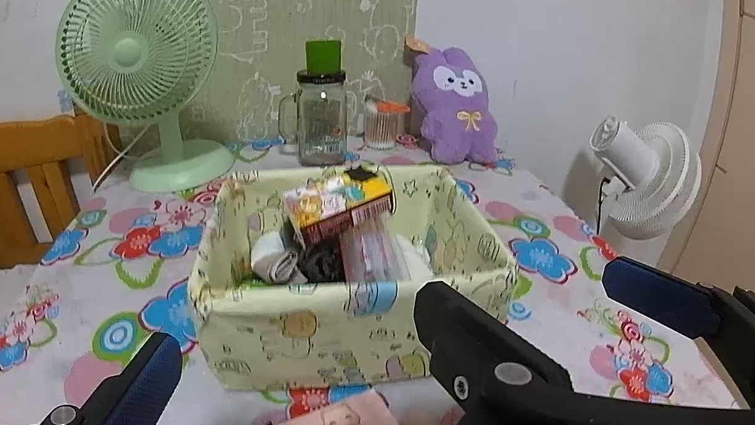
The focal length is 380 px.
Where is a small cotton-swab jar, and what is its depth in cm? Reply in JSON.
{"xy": [383, 116], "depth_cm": 59.9}
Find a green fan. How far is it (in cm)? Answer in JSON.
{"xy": [137, 35], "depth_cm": 35.1}
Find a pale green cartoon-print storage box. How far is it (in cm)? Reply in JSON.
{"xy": [284, 335], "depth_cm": 20.6}
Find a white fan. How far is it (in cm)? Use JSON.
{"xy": [653, 163], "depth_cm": 58.7}
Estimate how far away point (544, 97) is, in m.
0.701
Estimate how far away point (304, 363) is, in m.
0.223
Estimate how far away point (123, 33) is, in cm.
34.5
